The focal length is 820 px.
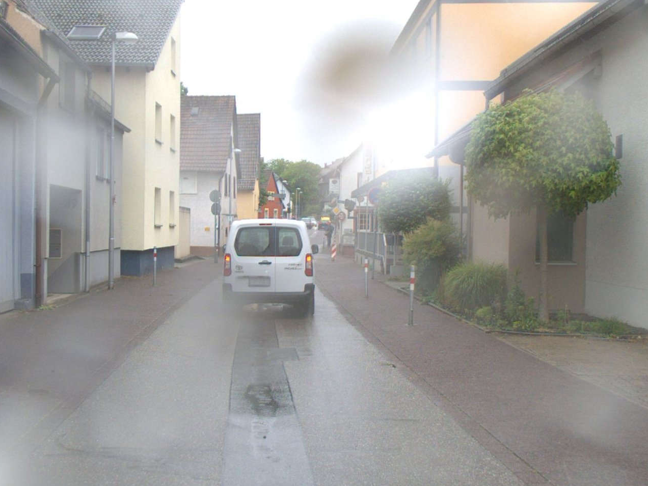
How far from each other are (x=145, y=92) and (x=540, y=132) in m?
15.8

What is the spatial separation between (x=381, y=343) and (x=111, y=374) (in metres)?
4.30

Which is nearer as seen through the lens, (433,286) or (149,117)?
(433,286)

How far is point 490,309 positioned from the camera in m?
15.3

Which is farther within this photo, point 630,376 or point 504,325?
point 504,325

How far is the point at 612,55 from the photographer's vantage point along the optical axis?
15.4m

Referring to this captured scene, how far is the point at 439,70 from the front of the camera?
27383mm

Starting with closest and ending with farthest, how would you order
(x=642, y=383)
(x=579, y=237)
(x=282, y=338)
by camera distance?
(x=642, y=383), (x=282, y=338), (x=579, y=237)

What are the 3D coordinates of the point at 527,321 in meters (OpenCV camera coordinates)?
(3.34, 1.24, 13.70)

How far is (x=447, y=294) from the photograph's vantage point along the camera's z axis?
17979 millimetres

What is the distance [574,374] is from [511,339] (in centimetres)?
306

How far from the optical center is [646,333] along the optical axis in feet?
43.1

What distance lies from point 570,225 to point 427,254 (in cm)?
362

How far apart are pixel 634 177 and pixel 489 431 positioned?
352 inches

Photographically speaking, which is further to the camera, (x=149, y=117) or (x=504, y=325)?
(x=149, y=117)

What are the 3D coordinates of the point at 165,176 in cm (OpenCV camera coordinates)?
(-575, -230, 2958)

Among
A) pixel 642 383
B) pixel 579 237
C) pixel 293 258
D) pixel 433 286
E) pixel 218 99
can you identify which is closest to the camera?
pixel 642 383

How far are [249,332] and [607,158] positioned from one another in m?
6.74

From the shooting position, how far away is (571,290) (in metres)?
16.4

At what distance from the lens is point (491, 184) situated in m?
14.2

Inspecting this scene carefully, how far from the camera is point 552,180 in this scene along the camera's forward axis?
13424 mm

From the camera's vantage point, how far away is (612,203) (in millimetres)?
15328

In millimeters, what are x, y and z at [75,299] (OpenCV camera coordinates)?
(-5587, 1219, 18235)
